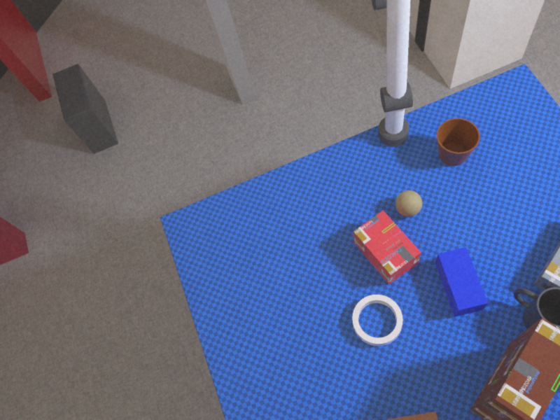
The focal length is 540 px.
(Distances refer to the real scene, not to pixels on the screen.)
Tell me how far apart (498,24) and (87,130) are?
1.745m

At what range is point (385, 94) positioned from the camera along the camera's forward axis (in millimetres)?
1112

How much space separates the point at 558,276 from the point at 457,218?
22.9 cm

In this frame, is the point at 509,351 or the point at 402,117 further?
the point at 402,117

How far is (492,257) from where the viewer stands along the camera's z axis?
111.3cm

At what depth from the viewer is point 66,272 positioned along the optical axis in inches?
89.13

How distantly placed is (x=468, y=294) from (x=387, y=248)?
0.176 metres

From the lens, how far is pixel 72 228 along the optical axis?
234.9cm

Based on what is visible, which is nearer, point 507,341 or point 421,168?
point 507,341

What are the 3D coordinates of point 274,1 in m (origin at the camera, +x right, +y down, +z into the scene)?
(-0.030, -1.061, 2.734)

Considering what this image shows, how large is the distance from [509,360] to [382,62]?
1833mm

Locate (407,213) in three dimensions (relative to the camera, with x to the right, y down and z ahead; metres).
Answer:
(0.269, 0.007, 1.141)

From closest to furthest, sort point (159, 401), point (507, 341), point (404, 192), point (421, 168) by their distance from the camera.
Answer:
point (507, 341)
point (404, 192)
point (421, 168)
point (159, 401)

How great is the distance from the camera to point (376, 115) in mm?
2365

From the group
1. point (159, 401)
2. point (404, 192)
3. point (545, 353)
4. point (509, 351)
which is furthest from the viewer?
point (159, 401)

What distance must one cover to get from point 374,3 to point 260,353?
71.7 centimetres

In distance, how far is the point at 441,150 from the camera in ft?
3.838

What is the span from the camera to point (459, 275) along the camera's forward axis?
1.052 meters

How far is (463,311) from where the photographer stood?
3.412ft

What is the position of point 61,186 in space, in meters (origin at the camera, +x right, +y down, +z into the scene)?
(-0.995, -0.107, 2.450)

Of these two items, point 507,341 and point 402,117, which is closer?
point 507,341

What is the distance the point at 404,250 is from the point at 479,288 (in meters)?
0.155

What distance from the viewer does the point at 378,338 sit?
41.54 inches
